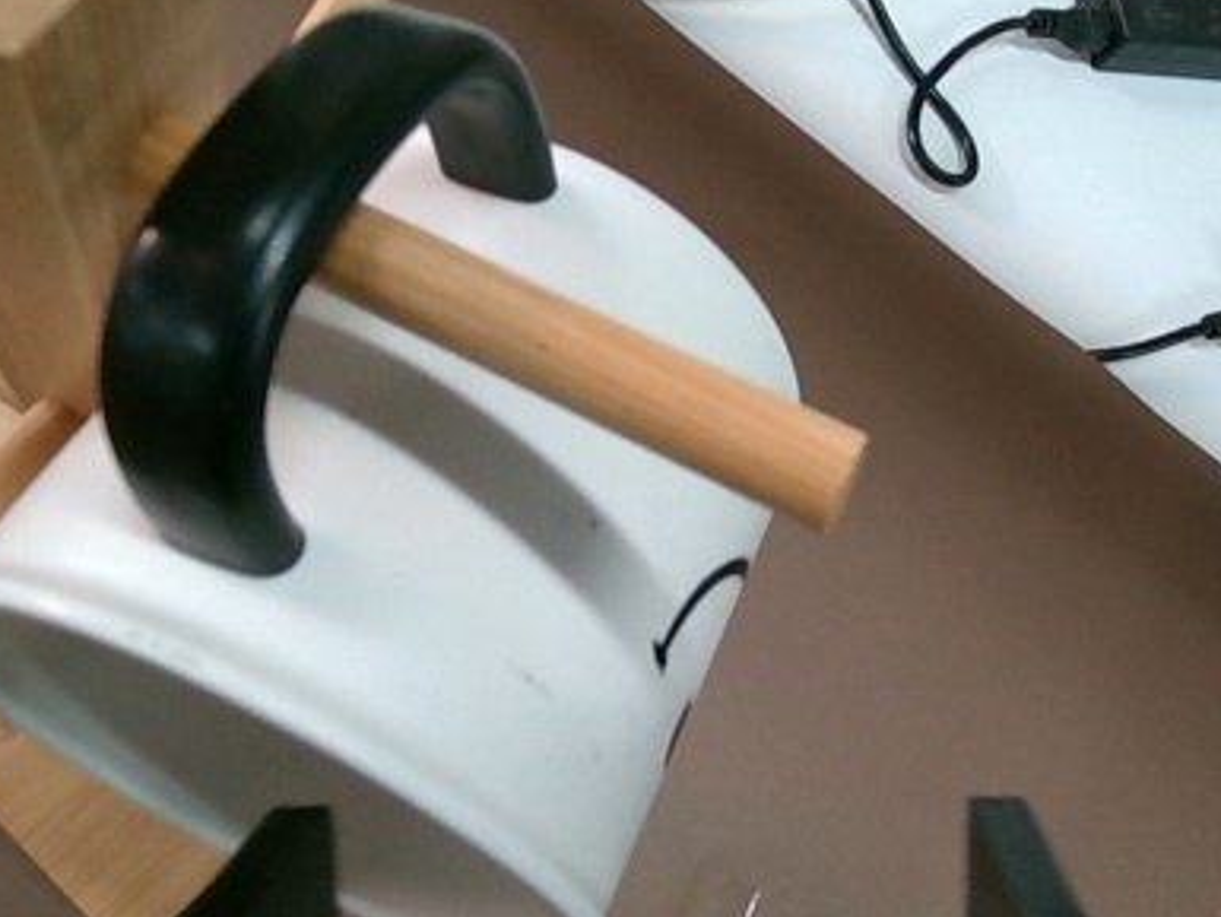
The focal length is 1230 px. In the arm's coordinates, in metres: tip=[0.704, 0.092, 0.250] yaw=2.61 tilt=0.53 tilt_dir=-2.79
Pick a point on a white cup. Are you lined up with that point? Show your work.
White cup: at (474, 667)
Spot straight below the gripper: (431, 810)
Gap right in the image ≈ -0.030 m (as if seen from straight overhead; perspective puts the point's pixel right of the landing spot)
Gap up in the image ≈ 0.019 m
Image right, in the arm's axes = (cos(yaw), sin(yaw)) = (cos(2.61), sin(2.61)) = (-0.862, 0.507)
Image up, in the arm's axes = (-sin(yaw), cos(yaw)) = (-0.507, -0.862)
Move = gap right * image right + gap up * image up = -0.030 * (-0.862, 0.507) + 0.019 * (-0.507, -0.862) = (0.016, -0.032) m
New position = tip + move = (0.704, 0.092) + (0.016, -0.032) = (0.720, 0.060) m
Distance to move = sqrt(0.016^2 + (-0.032)^2) = 0.036 m
Lined up (within 0.02 m)? 0.036 >= 0.02, so no
